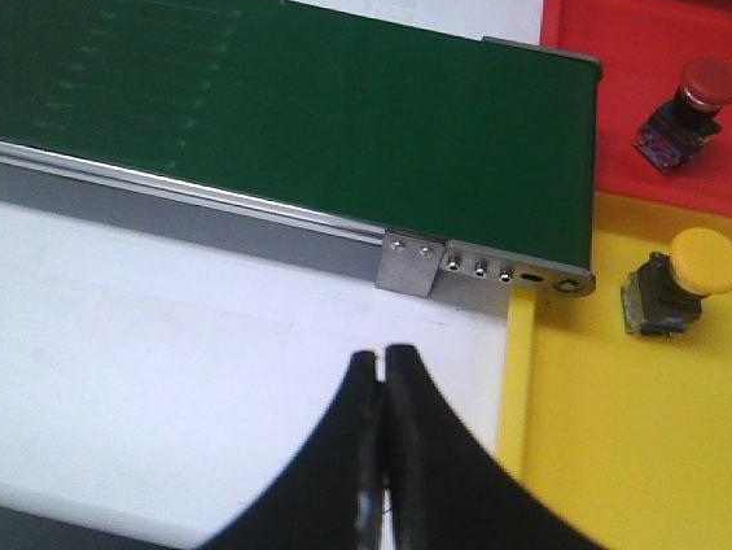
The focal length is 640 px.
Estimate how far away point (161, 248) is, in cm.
39.6
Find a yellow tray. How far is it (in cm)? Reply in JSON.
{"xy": [666, 445], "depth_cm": 35.8}
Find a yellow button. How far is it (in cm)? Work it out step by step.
Pixel: (700, 263)
Edges: (705, 228), (705, 296)
Size in the image = 296 − 228 = 68 px
Real size ≈ 3.6 cm
Depth = focal length × real size / size in the image = 640 × 3.6 / 68 = 33.9 cm
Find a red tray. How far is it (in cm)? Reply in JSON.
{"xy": [641, 5], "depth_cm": 54.1}
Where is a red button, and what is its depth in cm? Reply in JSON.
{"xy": [705, 88], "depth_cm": 39.1}
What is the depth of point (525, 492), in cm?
7.0
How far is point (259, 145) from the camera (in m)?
0.35
